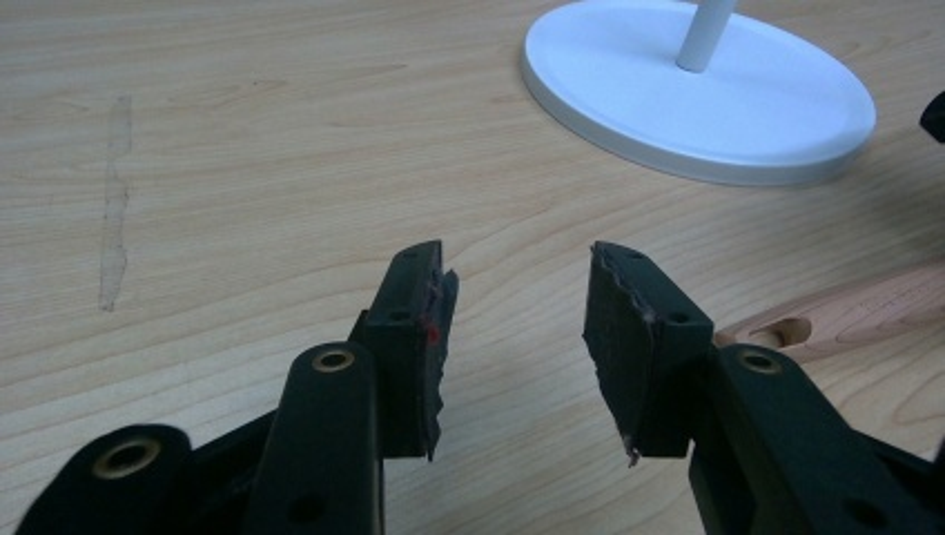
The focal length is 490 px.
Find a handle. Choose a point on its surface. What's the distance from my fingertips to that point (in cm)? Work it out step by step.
Where the fingertips would meet: pixel (515, 276), depth ≈ 11.2 cm
Handle: pixel (848, 313), depth ≈ 16.8 cm
Forward = object depth − fingertip depth = 16.8 − 11.2 = 5.6 cm
Right of the fingertips ≈ 12.2 cm
Down from the fingertips ≈ 1.4 cm
Distance = √(forward² + right² + down²) = √(5.6² + 12.2² + 1.4²) = 13.5 cm
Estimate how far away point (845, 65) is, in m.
0.34
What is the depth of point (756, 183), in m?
0.24
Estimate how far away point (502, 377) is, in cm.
16.4
